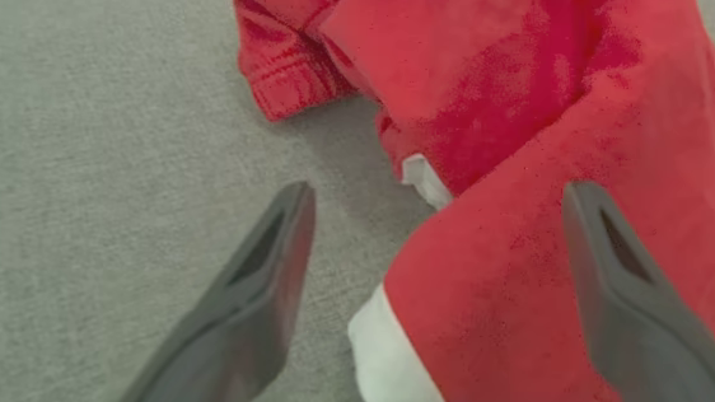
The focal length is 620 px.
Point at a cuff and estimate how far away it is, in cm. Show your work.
Position in the image: (389, 360)
Opposite edges: (360, 393), (419, 359)
Apparent span = sqrt((419 - 360)^2 + (393 - 359)^2) = 68 px
Physical span ≈ 1.5 cm
Depth = focal length * physical span / apparent span = 620 * 1.5 / 68 = 13.7 cm
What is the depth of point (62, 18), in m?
0.255
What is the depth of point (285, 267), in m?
0.091
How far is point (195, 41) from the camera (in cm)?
24.9
